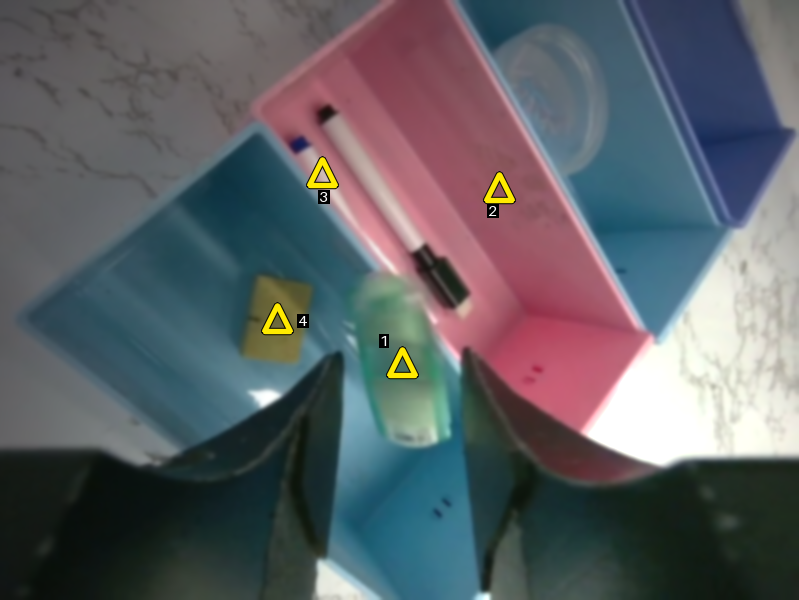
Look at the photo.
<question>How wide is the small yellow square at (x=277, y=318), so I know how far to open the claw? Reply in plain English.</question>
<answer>The width across the small yellow square at (x=277, y=318) works out to 23 mm.</answer>
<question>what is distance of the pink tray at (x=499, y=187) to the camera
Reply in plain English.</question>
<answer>The pink tray at (x=499, y=187) sits 202 mm from the camera.</answer>
